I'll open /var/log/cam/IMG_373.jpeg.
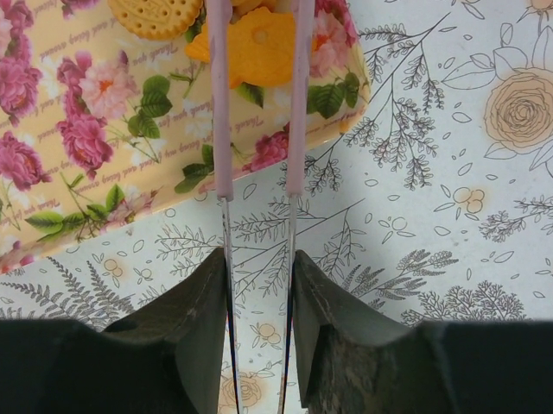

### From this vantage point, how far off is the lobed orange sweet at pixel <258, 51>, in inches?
7.2

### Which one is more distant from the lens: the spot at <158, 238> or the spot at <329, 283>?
spot at <158, 238>

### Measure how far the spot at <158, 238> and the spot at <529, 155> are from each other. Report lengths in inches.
8.4

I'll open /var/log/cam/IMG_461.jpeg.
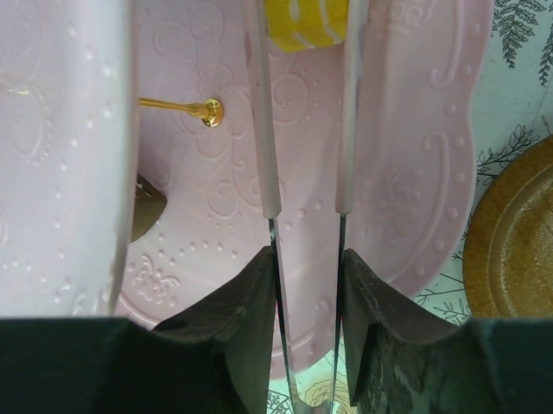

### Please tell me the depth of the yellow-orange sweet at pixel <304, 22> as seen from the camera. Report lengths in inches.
5.1

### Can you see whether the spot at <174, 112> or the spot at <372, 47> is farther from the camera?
spot at <174, 112>

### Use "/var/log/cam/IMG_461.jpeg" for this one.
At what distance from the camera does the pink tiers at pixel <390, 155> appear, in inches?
5.9

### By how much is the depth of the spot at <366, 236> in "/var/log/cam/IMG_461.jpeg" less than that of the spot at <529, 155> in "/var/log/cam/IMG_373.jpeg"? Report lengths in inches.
1.7

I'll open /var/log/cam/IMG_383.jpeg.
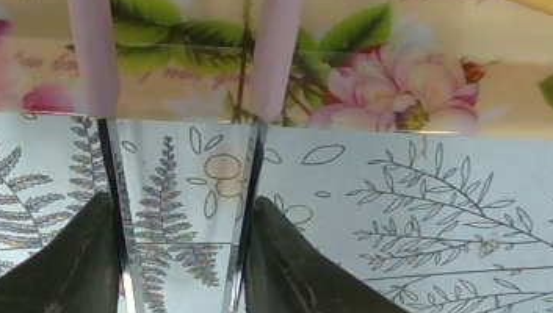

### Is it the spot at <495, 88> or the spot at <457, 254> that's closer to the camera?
spot at <495, 88>

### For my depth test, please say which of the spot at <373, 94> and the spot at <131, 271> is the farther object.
spot at <131, 271>

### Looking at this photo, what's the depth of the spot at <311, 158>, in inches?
6.6

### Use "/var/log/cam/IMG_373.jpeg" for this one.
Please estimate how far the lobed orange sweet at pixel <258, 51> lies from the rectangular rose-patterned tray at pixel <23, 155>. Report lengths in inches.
6.0

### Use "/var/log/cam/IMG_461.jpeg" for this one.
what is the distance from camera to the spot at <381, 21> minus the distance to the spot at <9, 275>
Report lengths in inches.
1.5

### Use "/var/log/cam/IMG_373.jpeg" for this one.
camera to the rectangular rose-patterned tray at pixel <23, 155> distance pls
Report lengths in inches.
8.5

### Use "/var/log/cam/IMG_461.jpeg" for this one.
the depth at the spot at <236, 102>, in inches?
7.3

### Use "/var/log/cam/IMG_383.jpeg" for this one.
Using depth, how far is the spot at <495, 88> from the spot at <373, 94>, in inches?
1.0

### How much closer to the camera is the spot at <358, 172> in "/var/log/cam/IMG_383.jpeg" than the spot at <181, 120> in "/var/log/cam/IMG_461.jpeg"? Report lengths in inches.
1.3

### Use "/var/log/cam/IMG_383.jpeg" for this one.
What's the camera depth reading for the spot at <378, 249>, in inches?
7.3

